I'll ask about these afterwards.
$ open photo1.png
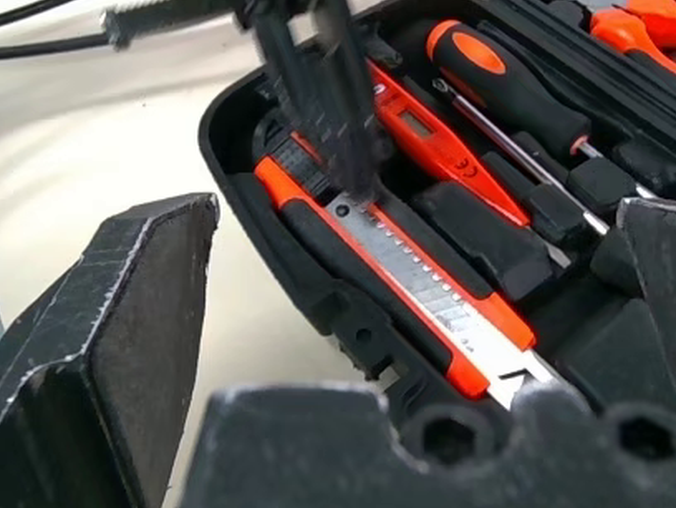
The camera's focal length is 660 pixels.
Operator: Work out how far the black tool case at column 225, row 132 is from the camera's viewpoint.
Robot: about 25.5cm
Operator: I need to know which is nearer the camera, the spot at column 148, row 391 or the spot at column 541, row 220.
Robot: the spot at column 148, row 391
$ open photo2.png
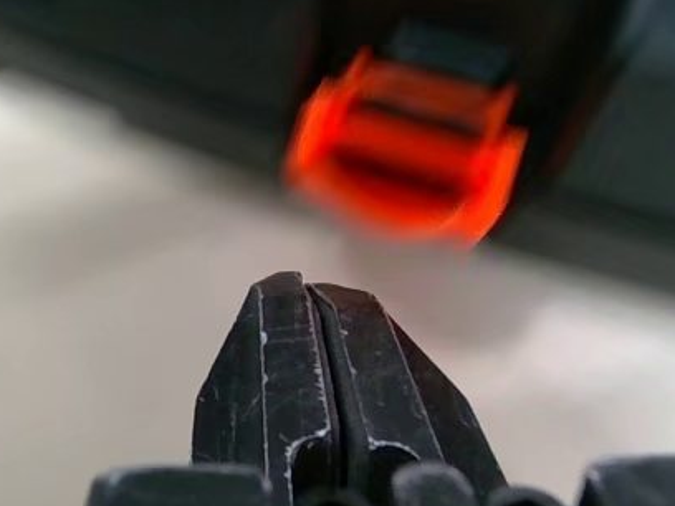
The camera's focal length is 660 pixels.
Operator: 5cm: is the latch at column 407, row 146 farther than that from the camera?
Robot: yes
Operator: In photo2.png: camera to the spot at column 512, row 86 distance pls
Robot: about 8.9cm
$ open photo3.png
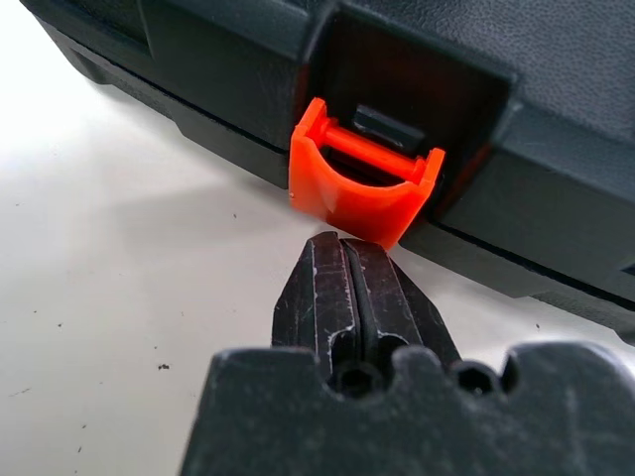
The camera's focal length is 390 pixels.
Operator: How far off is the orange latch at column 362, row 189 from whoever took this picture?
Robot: about 6.8cm
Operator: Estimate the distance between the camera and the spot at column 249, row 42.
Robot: about 6.5cm
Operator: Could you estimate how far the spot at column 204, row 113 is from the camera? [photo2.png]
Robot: about 10.1cm
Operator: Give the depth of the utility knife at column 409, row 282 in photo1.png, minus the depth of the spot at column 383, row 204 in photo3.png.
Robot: 14.1cm
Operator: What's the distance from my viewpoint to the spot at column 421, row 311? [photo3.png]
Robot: about 6.7cm
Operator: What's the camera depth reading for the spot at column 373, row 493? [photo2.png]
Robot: about 6.3cm
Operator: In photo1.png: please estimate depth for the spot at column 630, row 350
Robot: about 18.8cm
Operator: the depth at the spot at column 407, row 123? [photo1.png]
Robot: about 24.4cm
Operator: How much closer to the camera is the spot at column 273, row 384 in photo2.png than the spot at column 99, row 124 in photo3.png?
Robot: 6.0cm
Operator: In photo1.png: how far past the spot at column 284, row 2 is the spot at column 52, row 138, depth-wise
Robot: about 11.0cm
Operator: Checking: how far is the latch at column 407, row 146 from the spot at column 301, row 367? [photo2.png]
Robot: about 3.5cm
